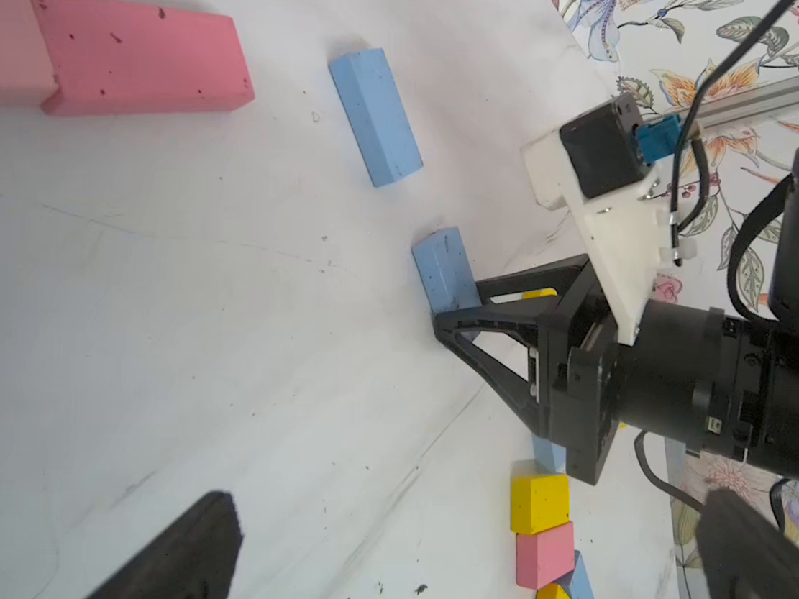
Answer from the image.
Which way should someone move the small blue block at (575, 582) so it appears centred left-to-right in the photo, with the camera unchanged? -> left
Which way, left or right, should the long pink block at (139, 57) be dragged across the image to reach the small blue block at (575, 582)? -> right
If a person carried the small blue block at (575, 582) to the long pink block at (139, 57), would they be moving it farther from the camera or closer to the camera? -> closer
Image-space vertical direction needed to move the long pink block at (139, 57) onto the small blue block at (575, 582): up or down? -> down
